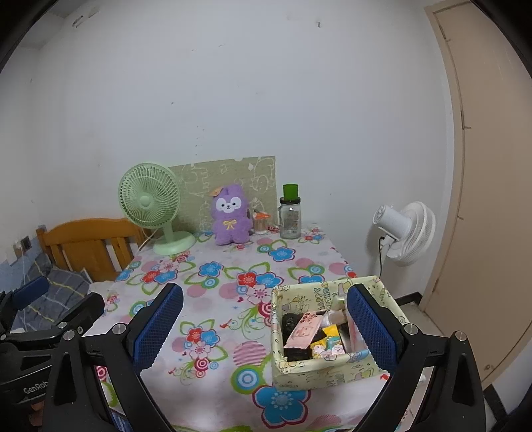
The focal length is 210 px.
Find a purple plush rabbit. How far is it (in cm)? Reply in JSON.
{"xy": [231, 225], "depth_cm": 69.6}
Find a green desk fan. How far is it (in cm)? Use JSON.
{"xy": [148, 189], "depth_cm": 53.3}
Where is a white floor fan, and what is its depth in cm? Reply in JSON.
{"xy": [409, 228], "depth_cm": 68.3}
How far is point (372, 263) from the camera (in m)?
0.98
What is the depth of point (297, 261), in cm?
58.3
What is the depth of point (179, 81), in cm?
59.7
